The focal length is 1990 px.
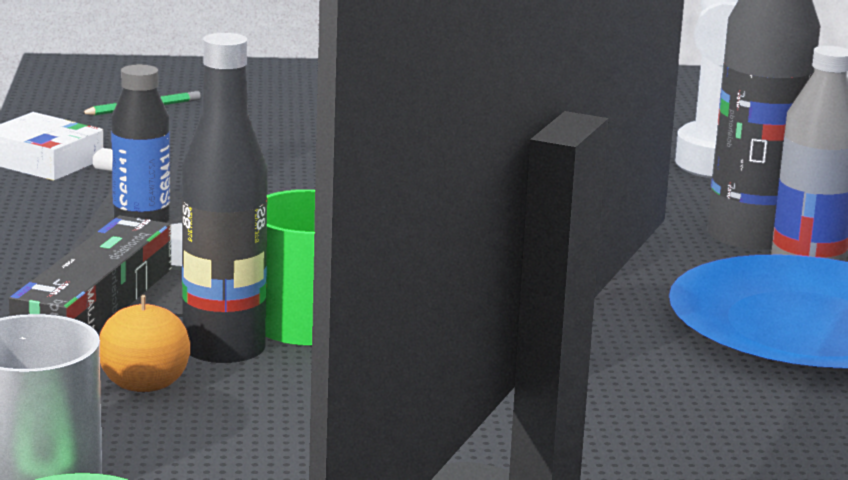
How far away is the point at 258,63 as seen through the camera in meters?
2.119

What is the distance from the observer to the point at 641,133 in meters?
1.250

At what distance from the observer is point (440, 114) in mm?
914

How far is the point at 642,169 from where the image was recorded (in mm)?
1268

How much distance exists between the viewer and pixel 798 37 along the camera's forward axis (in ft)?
5.278

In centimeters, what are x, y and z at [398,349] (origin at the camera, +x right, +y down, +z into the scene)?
(-1.2, 5.0, 91.7)

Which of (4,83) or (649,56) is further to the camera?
(4,83)

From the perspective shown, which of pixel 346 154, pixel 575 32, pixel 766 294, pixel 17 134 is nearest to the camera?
pixel 346 154

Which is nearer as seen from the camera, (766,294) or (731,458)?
(731,458)

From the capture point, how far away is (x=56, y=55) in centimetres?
211.6

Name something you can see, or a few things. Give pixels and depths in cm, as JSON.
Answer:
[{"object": "bottle", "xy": [224, 215], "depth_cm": 138.3}]

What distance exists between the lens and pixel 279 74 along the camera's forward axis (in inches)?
82.07

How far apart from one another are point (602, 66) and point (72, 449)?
0.395m

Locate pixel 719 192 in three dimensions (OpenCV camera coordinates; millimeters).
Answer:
(248, -40, 1677)

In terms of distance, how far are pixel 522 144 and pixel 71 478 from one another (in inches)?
14.64

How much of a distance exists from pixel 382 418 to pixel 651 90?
416mm

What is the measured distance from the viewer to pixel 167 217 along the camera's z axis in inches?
65.75

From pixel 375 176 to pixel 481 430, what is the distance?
516mm
